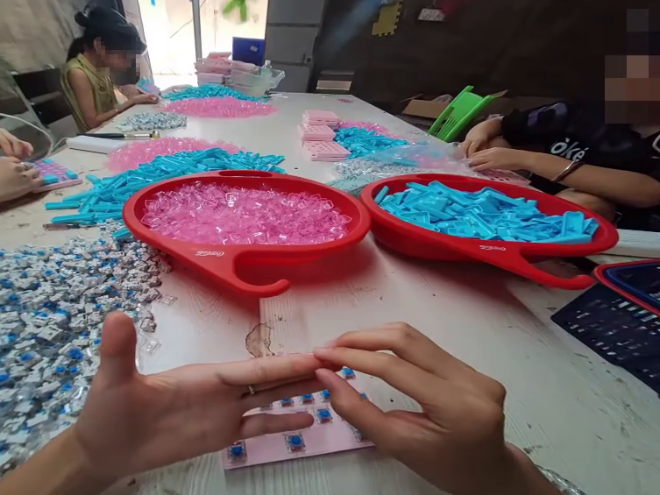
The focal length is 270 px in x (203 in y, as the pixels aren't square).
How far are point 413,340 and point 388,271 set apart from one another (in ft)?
0.97

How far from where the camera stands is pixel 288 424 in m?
0.17

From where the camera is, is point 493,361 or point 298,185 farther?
point 298,185

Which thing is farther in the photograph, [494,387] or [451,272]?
[451,272]

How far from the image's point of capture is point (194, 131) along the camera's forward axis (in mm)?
917

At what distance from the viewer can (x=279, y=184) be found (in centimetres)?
46.3

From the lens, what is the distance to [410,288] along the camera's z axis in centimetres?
43.5

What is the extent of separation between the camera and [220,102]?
1.17 m

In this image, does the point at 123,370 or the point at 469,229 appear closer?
the point at 123,370

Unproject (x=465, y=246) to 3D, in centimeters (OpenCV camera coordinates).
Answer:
(15.2, 0.0, 38.6)

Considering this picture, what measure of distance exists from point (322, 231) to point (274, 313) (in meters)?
0.18

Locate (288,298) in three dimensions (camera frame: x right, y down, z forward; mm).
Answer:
(-54, 89, 357)

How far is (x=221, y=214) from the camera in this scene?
1.231 feet

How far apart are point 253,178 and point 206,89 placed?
1458mm

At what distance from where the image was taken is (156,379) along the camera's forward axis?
0.13 meters

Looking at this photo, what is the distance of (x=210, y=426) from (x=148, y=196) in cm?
36.1

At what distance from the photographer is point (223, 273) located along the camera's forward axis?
0.24 metres

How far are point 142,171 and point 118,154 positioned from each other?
0.784 feet

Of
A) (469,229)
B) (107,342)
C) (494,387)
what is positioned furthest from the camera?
(469,229)

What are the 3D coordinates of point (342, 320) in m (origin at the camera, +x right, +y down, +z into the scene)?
(0.013, 0.118, 0.348)

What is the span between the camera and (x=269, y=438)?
0.20 meters

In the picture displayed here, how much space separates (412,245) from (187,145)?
1.987 feet

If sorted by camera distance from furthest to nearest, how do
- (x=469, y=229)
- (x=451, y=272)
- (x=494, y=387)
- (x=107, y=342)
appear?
(x=451, y=272) > (x=469, y=229) > (x=494, y=387) > (x=107, y=342)
